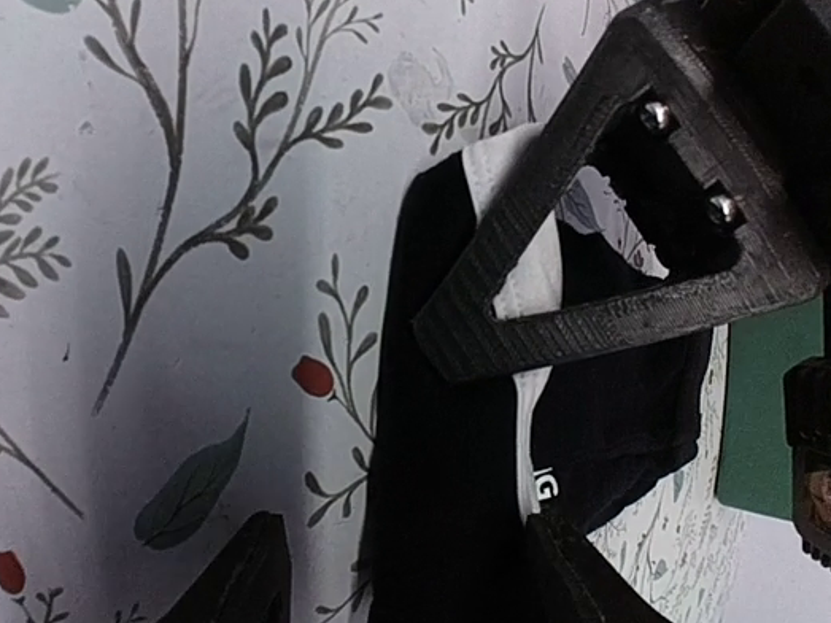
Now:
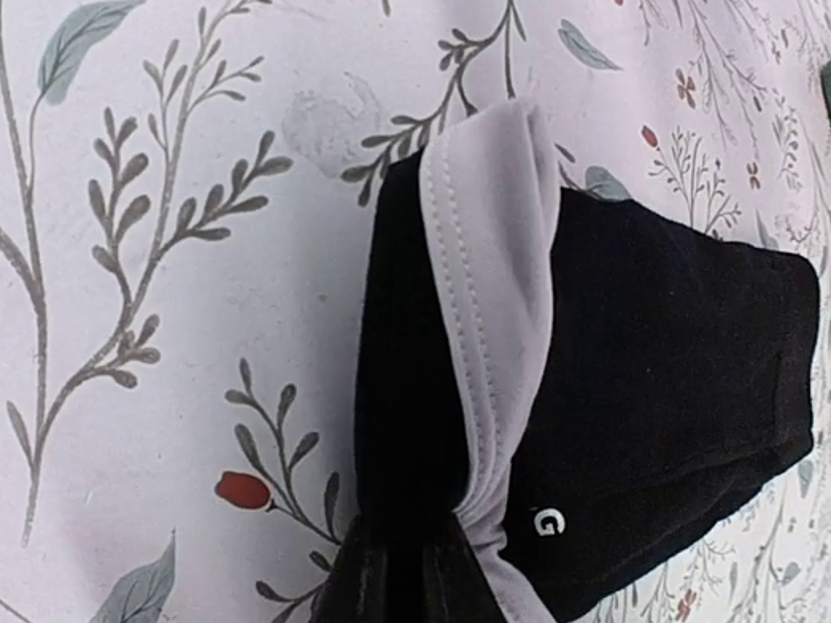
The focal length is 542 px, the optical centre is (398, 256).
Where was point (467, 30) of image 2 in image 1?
[509, 45]
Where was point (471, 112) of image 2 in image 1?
[504, 109]
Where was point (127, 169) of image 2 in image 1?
[274, 65]
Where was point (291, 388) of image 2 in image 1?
[365, 289]
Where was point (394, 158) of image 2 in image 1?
[456, 125]
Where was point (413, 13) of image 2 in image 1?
[479, 19]
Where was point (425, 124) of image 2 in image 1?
[476, 106]
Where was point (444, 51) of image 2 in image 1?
[494, 55]
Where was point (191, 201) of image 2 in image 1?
[319, 109]
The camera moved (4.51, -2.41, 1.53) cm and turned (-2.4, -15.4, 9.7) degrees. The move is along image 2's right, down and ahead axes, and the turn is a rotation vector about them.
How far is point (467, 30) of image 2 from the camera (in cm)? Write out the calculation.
Same point in image 1: (509, 45)
Lens distortion: too large to triangulate
Depth by eye ≈ 12.5 cm
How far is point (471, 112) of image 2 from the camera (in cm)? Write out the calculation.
Same point in image 1: (504, 109)
Lens distortion: small
Without the rotation = (504, 109) rotated by (2.4, 15.4, -9.7) degrees = (637, 39)
Shift in x = 637 - 471 = 166 px
Pixels from centre = 637 - 398 = 239 px
Depth = (focal length × move right - pixels from centre × move ahead) / shift = (542 × 4.51 - 239 × 1.53) / 166 = (2444.42 - 365.67) / 166 = 2078.75 / 166 = 12.5 cm
